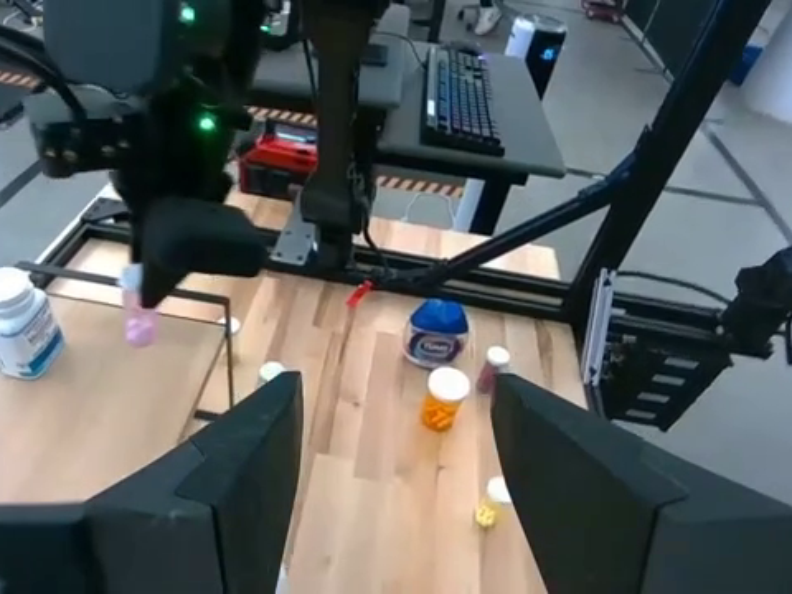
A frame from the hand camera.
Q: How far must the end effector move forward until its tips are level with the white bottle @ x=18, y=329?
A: About 0.271 meters, forward only.
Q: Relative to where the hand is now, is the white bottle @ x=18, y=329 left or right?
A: Left, no doubt.
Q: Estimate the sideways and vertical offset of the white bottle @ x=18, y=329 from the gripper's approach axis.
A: Go 0.262 meters to the left and 0.100 meters down.
